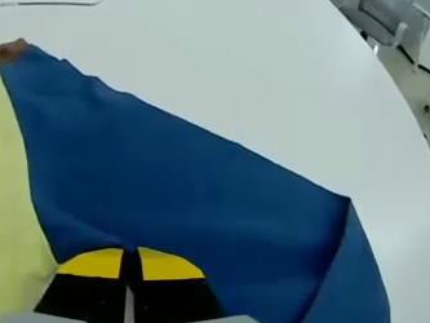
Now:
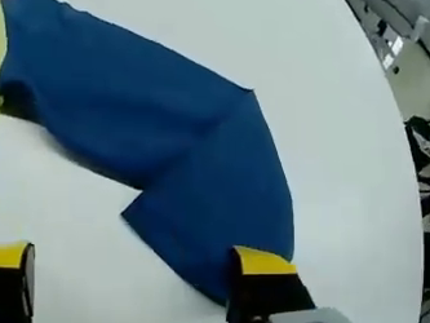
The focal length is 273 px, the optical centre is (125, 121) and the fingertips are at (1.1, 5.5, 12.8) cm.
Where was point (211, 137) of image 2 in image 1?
[330, 272]
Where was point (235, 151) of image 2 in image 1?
[349, 283]
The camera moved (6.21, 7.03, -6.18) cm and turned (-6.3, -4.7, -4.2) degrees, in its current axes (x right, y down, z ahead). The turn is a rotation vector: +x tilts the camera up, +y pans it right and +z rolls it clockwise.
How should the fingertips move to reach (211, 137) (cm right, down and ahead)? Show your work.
Match in image 1: (330, 272)
Lens distortion: too large to triangulate
Estimated depth ≈ 16.8 cm
Right of the camera ≈ 5.5 cm
Down from the camera ≈ 1.0 cm
Offset = (right, down, depth) - fingertips = (5.5, 1.0, 16.8) - (1.1, 5.5, 12.8) = (4.4, -4.5, 4.0) cm
Would closing now pinch that exact spot? no
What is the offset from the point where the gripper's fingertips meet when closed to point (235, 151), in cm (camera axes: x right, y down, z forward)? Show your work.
Match in image 1: (349, 283)
Lens distortion: too large to triangulate
Estimated depth ≈ 16.1 cm
Right of the camera ≈ 6.9 cm
Down from the camera ≈ 1.9 cm
Offset = (right, down, depth) - fingertips = (6.9, 1.9, 16.1) - (1.1, 5.5, 12.8) = (5.8, -3.6, 3.3) cm
Would closing now pinch that exact spot? no
